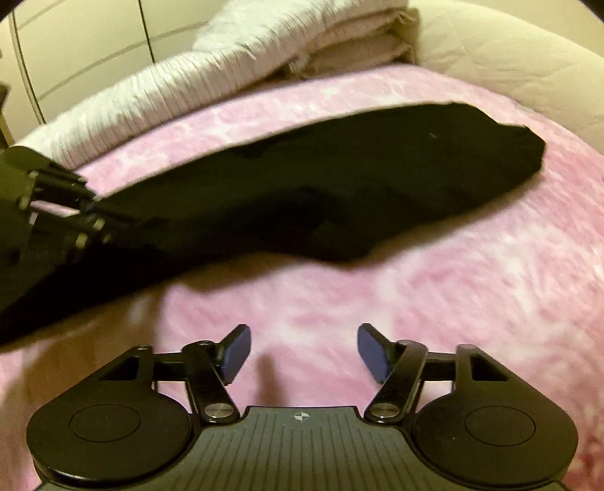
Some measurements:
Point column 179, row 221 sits 23.2cm from the camera.
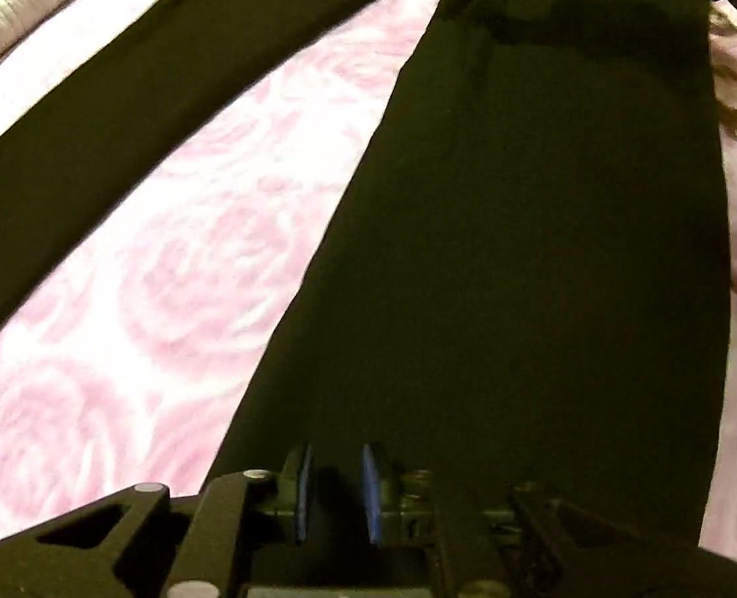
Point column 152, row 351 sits 22.8cm from the camera.
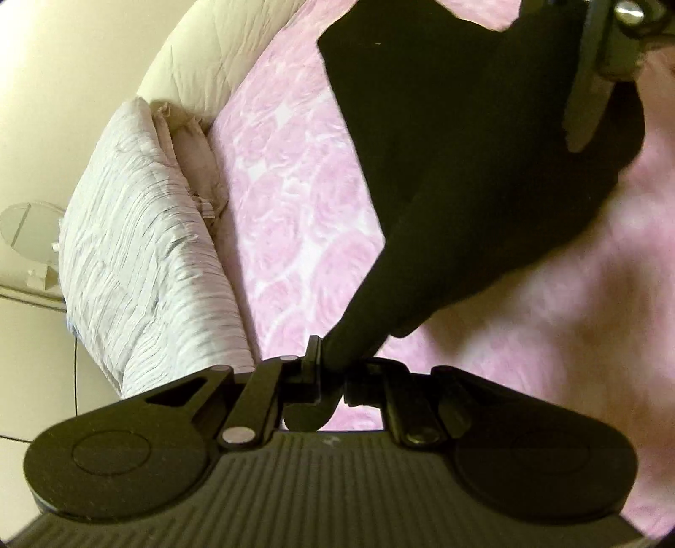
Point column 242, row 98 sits 71.3cm from the camera.
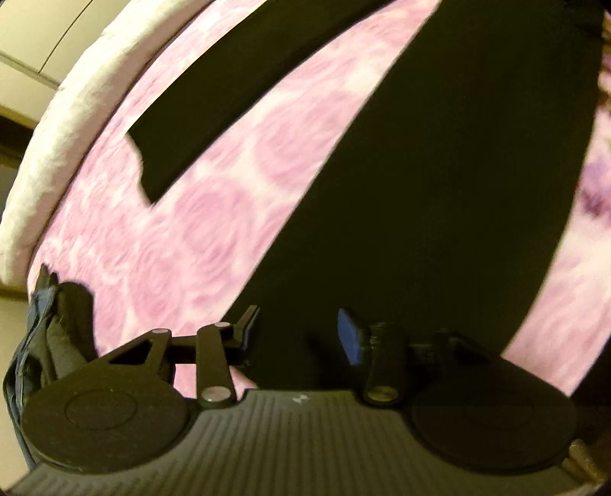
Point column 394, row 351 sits 8.5cm from the camera.
